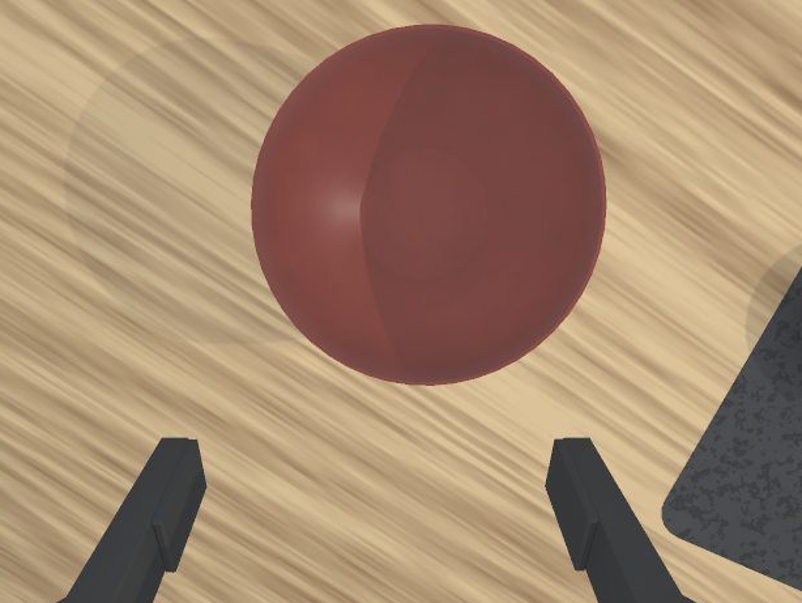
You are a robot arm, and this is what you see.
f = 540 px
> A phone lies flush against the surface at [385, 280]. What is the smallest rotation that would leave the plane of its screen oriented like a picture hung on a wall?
Around 52°
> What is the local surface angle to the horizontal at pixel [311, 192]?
Around 49°
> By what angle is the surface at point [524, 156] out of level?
Around 48°
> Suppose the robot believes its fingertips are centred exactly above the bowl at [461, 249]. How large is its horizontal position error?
Around 5.2cm
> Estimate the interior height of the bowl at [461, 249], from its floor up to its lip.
Around 5.9cm
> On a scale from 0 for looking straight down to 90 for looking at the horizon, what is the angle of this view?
Around 9°
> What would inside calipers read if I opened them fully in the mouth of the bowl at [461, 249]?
Around 14.8cm
